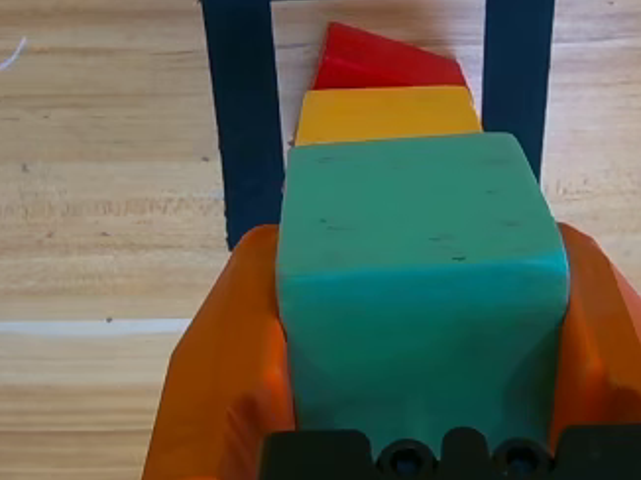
which one closer to camera, the yellow cube seen at column 386, row 111 or the red cube seen at column 370, row 58?

The yellow cube

Where along the depth axis is the green cube seen at column 413, row 270, counting from the camera? No need to be exact. Spell it out.

Ten centimetres

depth of the surface at column 309, row 266
No need to be exact. Spell it out.

Eleven centimetres

Tell me if the surface at column 172, row 67 is beyond 50 centimetres from the camera.

No

Report the depth value at the surface at column 443, row 207. No need to be exact. Spell it out.

Eleven centimetres

I need to know: is the surface at column 638, row 327 over 5 centimetres from the camera?

Yes

How long would a straight line from the yellow cube seen at column 386, row 111 to the surface at column 305, row 52 be? No need to be exact. Spell it out.

Eight centimetres

What's the range from the camera to the surface at column 305, row 52? No need to be exact. Spell it out.

Twenty-three centimetres

